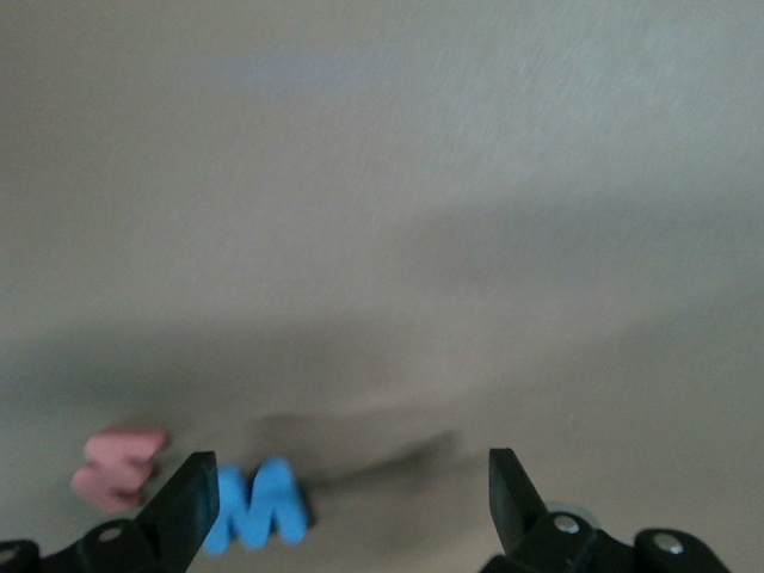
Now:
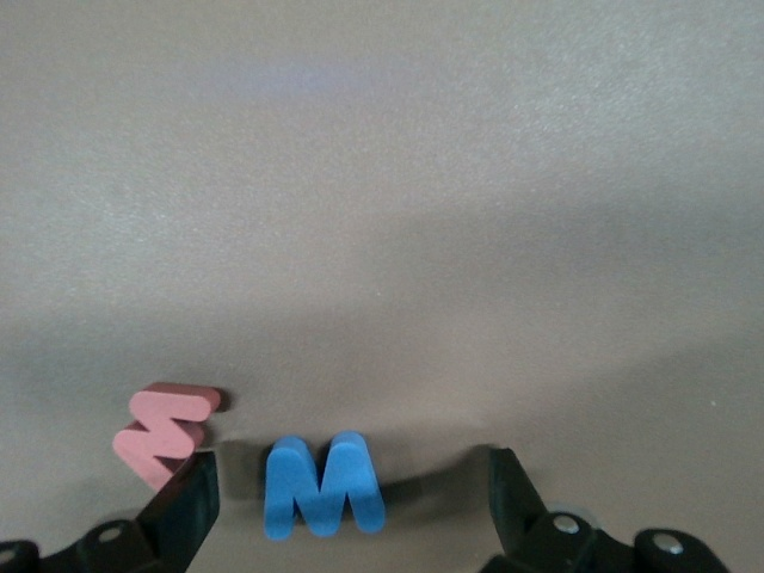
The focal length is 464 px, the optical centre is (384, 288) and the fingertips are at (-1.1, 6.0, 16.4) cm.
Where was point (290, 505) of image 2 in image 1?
[225, 525]
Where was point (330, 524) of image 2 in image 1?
[259, 539]
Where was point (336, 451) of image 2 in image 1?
[262, 475]
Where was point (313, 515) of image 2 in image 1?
[245, 531]
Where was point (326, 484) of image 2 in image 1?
[254, 504]
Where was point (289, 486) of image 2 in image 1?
[224, 508]
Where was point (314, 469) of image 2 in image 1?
[244, 492]
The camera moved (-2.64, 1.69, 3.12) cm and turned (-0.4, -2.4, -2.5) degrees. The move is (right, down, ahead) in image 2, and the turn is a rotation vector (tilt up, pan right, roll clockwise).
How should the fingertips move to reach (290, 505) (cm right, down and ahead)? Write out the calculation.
Match in image 1: (225, 525)
Lens distortion: small
Without the rotation = (225, 525) rotated by (0.4, 2.4, 2.5) degrees = (237, 511)
Shift in x = 237 - 290 = -53 px
Pixels from centre = 237 - 384 = -147 px
Depth = (focal length * move right - pixels from centre * move ahead) / shift = (464 * (-2.64) - (-147) * 3.12) / (-53) = (-1224.96 - (-458.64)) / (-53) = -766.32 / (-53) = 14.5 cm
Right of the camera = (x - centre x) * depth / focal length = (290 - 384) * 14.5 / 464 = -2.9 cm
Down from the camera = (y - centre y) * depth / focal length = (505 - 288) * 14.5 / 464 = 6.8 cm
From the fingertips = (right, down, depth) - fingertips = (-2.9, 6.8, 14.5) - (-1.1, 6.0, 16.4) = (-1.8, 0.8, -1.9) cm
Between the fingers? yes
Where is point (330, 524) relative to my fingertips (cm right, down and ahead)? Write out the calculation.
Match in image 1: (259, 539)
Lens distortion: small
Without the rotation = (259, 539) rotated by (0.4, 2.4, 2.5) degrees = (269, 527)
Shift in x = 269 - 330 = -61 px
Pixels from centre = 269 - 384 = -115 px
Depth = (focal length * move right - pixels from centre * move ahead) / shift = (464 * (-2.64) - (-115) * 3.12) / (-61) = (-1224.96 - (-358.8)) / (-61) = -866.16 / (-61) = 14.2 cm
Right of the camera = (x - centre x) * depth / focal length = (330 - 384) * 14.2 / 464 = -1.7 cm
Down from the camera = (y - centre y) * depth / focal length = (524 - 288) * 14.2 / 464 = 7.2 cm
From the fingertips = (right, down, depth) - fingertips = (-1.7, 7.2, 14.2) - (-1.1, 6.0, 16.4) = (-0.6, 1.2, -2.2) cm
Between the fingers? maybe
